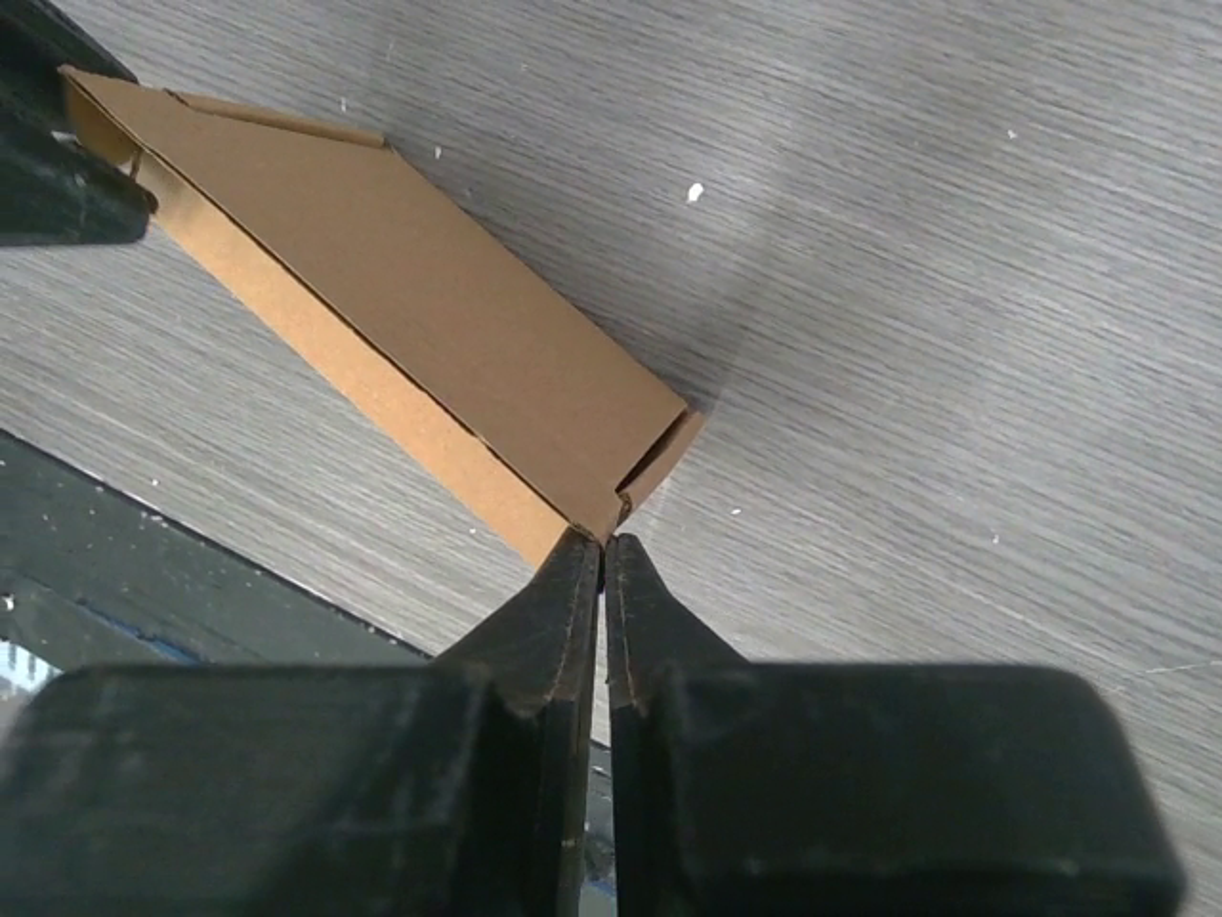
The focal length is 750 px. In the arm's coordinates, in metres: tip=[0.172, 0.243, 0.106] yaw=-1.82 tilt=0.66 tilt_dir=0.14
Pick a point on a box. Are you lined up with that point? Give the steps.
Box: at (548, 430)
Going straight down, the gripper lands at: (689, 440)
Offset right in the picture ≈ -0.016 m
Offset up in the picture ≈ 0.021 m
Picture right, in the arm's axes = (cos(yaw), sin(yaw)) = (cos(-1.82), sin(-1.82)) = (-0.247, -0.969)
Picture up, in the arm's axes = (-sin(yaw), cos(yaw)) = (0.969, -0.247)
Move = offset right × picture right + offset up × picture up = -0.016 × (-0.247, -0.969) + 0.021 × (0.969, -0.247) = (0.024, 0.010) m
Target = tip + move = (0.172, 0.243) + (0.024, 0.010) = (0.196, 0.253) m
Distance to move = √(0.024² + 0.010²) = 0.026 m
Lined up (within 0.02 m)? 0.026 ≥ 0.02, so no
